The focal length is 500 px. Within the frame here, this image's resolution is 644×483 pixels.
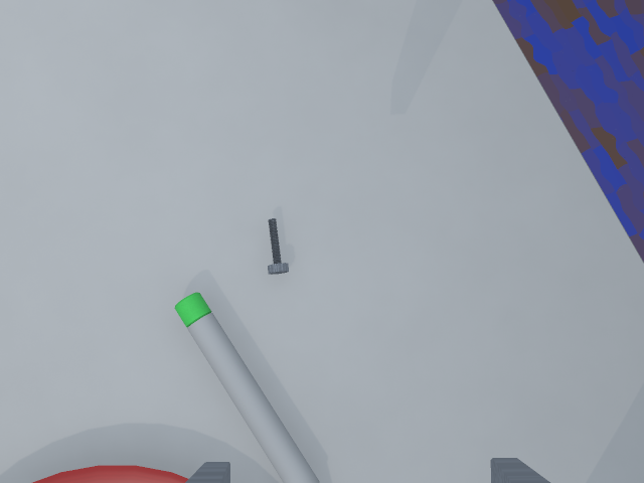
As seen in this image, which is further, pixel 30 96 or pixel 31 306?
pixel 30 96

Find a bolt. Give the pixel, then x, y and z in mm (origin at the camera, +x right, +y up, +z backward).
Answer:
(276, 251), at (-26, -6, -287)

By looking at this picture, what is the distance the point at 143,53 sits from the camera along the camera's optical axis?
0.312 m

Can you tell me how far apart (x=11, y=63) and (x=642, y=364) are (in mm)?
424

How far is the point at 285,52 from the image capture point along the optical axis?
31.9 centimetres

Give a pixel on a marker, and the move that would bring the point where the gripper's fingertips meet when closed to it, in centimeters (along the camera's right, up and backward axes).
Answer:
(245, 390), offset (-5.2, -1.3, -12.5)

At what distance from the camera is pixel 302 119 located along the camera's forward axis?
1.020 ft

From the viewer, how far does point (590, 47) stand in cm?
103.3

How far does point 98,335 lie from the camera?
0.280 metres

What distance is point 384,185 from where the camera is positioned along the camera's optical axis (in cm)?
30.7

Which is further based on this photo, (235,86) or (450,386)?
(235,86)

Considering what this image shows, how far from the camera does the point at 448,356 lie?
29.0 centimetres

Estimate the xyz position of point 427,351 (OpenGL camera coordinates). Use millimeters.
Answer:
(61, -64, -290)

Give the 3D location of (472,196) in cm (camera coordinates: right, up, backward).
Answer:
(9.4, 2.8, -30.9)

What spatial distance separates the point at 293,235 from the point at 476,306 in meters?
0.117

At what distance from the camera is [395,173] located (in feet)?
1.012

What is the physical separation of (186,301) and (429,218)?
15.1 centimetres
